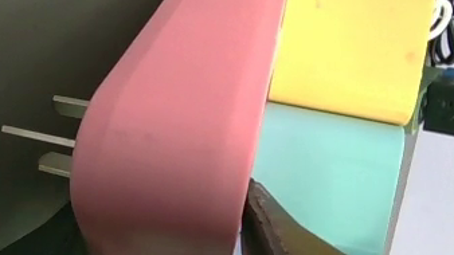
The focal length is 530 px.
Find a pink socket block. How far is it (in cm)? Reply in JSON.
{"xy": [167, 142], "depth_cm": 9.8}
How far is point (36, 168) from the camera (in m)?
0.144
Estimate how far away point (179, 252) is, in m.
0.106
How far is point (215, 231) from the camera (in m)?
0.099
